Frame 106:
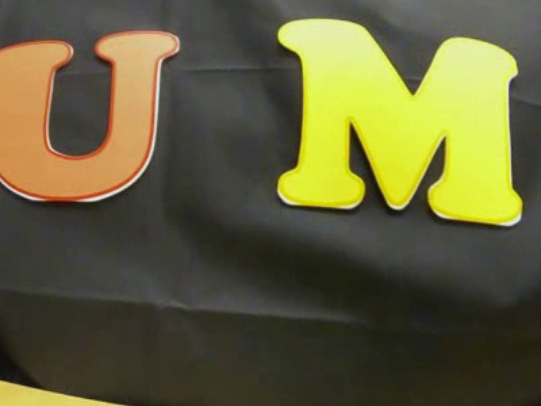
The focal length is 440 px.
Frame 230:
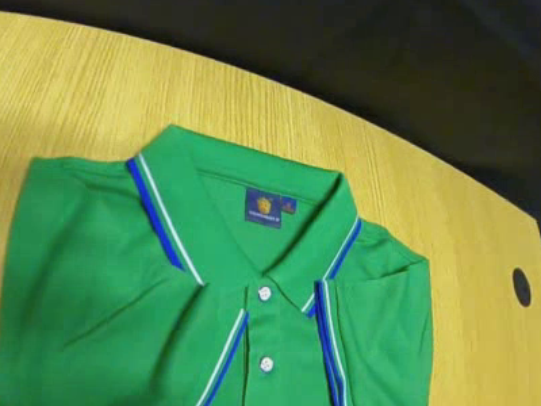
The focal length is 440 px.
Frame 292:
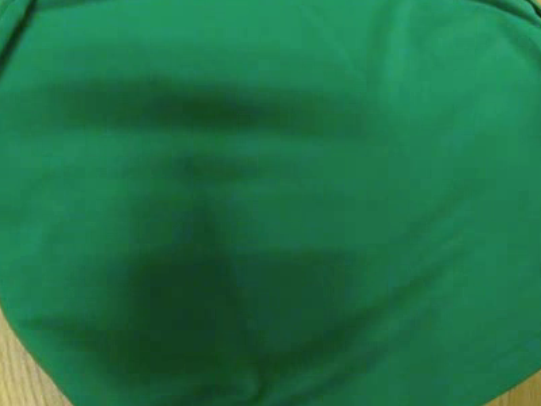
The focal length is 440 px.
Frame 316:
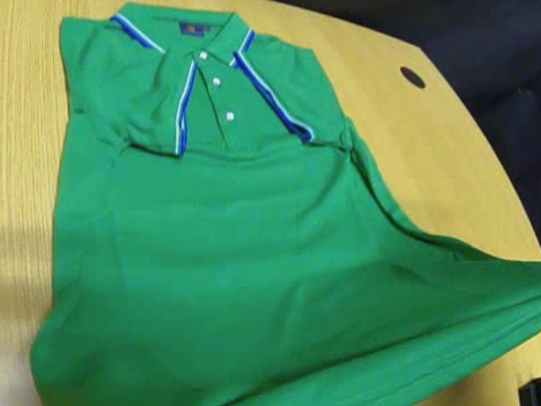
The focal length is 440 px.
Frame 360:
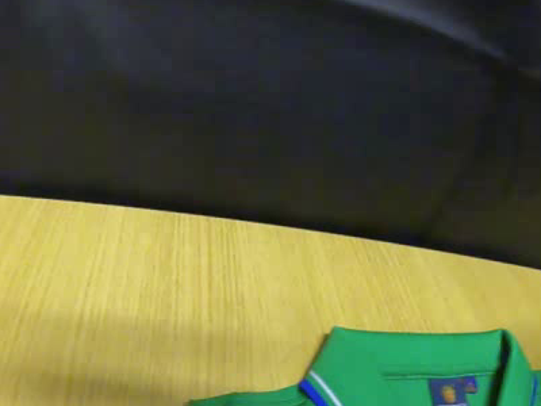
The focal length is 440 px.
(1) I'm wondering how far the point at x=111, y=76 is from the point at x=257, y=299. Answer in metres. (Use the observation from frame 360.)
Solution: 0.172
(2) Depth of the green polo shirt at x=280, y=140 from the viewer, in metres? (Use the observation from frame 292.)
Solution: 0.152
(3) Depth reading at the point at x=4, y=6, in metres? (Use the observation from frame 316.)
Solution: 0.400
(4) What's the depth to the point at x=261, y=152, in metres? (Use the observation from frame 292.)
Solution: 0.149
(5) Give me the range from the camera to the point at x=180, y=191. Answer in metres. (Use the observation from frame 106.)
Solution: 0.547
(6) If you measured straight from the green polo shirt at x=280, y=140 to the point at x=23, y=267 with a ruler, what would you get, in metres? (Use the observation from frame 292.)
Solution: 0.099
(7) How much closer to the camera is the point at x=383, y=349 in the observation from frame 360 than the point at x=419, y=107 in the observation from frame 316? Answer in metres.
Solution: 0.415
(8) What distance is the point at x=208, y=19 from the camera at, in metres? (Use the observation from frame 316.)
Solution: 0.517
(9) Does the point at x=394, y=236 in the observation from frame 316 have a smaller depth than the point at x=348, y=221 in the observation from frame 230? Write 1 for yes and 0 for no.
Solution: 0
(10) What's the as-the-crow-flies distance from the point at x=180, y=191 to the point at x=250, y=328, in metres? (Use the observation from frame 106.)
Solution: 0.221
